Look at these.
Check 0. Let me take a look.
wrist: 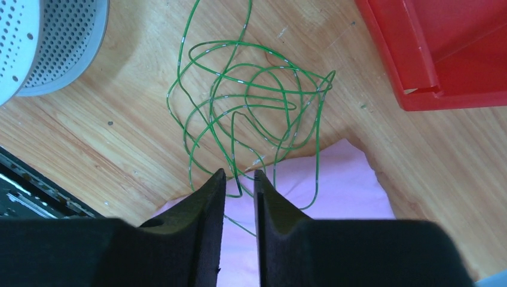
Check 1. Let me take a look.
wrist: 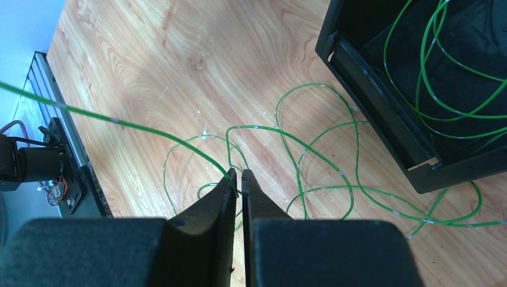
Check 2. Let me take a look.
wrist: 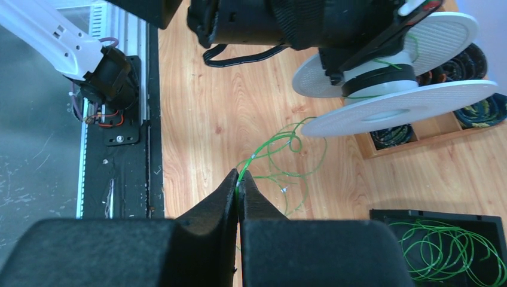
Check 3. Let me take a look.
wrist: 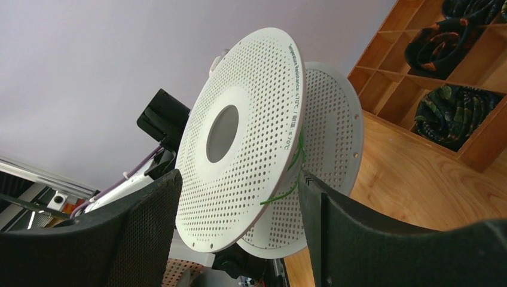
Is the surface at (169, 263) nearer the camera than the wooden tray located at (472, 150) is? no
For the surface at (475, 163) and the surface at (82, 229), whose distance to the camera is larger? The surface at (475, 163), by depth.
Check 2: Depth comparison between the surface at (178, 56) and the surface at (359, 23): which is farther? I think the surface at (178, 56).
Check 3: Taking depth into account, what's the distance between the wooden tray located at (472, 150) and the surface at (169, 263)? Best guess: 0.997 m.
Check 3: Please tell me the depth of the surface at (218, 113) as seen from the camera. About 0.248 m from the camera.
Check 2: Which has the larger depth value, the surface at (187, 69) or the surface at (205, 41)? The surface at (187, 69) is the farther one.
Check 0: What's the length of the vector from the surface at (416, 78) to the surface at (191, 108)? I get 0.172 m.
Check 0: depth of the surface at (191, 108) 0.226 m.
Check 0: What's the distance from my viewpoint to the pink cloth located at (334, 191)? Its depth is about 0.214 m.
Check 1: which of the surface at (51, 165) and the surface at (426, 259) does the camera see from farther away That would be the surface at (51, 165).
